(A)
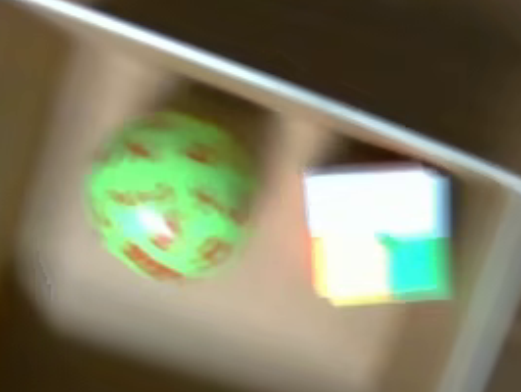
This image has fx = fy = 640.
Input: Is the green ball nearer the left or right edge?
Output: left
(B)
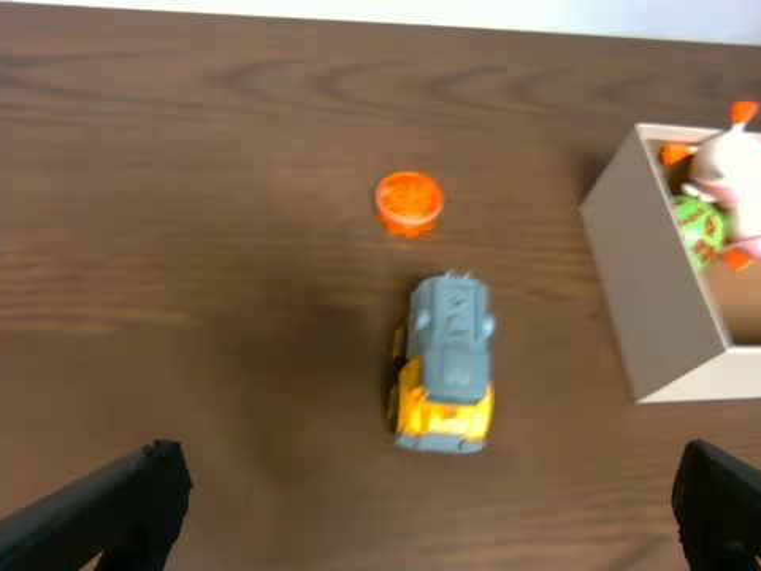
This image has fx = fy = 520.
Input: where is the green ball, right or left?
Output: right
